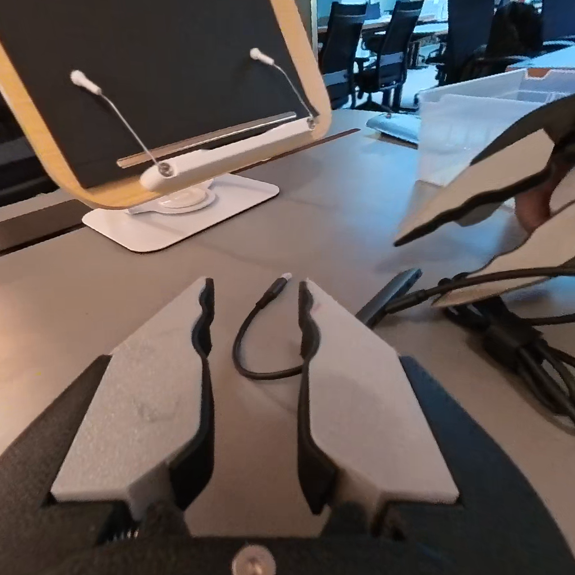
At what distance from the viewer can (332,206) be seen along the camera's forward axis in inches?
17.98

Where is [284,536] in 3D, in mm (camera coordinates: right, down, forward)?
(-2, 115, 158)

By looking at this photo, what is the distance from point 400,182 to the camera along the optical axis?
51.4 centimetres

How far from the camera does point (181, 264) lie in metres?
0.356

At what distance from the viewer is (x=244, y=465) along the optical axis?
18.2 centimetres

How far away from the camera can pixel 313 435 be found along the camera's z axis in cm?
7.1

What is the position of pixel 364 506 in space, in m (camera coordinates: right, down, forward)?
(0.013, 0.039, 0.062)

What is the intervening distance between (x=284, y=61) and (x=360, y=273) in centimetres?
26.6

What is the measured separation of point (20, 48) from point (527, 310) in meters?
0.412

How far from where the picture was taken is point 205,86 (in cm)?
35.3

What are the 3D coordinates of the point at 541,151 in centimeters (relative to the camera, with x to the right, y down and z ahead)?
(14.6, -7.8, 23.3)

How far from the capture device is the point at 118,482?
0.059 m

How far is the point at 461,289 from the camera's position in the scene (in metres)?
0.236

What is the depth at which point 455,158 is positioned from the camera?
0.460 meters

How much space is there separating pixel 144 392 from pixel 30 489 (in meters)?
0.027

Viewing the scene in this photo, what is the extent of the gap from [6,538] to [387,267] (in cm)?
32.2
